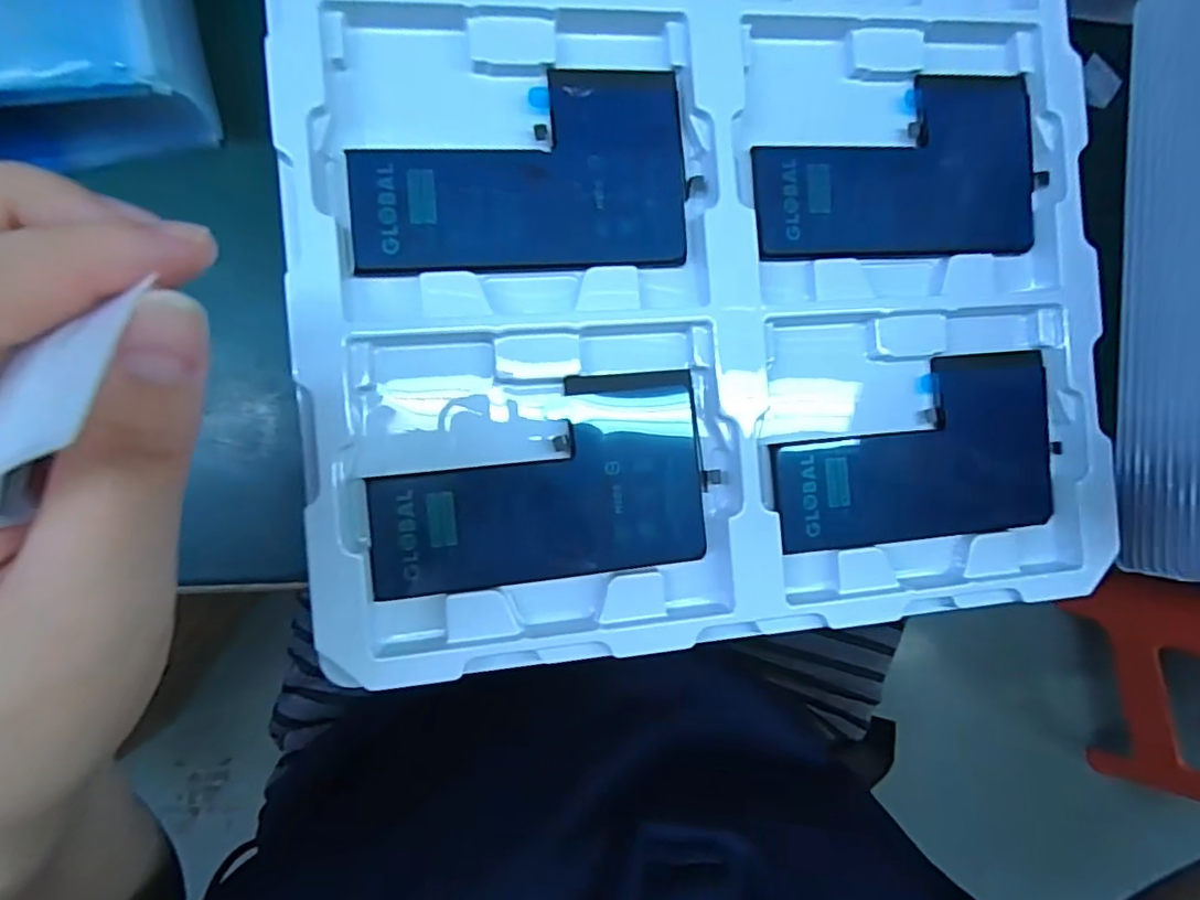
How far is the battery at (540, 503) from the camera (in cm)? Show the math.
Edge pixels: (366, 505), (699, 461)
Actual span ≈ 11.0 cm
Span in the image = sqrt((699 - 366)^2 + (505 - 461)^2) = 336 px
Focal length ≈ 640 px
Depth = focal length * actual span / span in the image = 640 * 11.0 / 336 = 21.0 cm
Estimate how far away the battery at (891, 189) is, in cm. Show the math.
Edge pixels: (752, 172), (1032, 163)
Actual span ≈ 10.2 cm
Span in the image = sqrt((1032 - 752)^2 + (172 - 163)^2) = 280 px
Depth = focal length * actual span / span in the image = 640 * 10.2 / 280 = 23.3 cm
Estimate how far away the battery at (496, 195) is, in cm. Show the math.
Edge pixels: (346, 176), (683, 164)
Actual span ≈ 11.1 cm
Span in the image = sqrt((683 - 346)^2 + (176 - 164)^2) = 337 px
Depth = focal length * actual span / span in the image = 640 * 11.1 / 337 = 21.1 cm
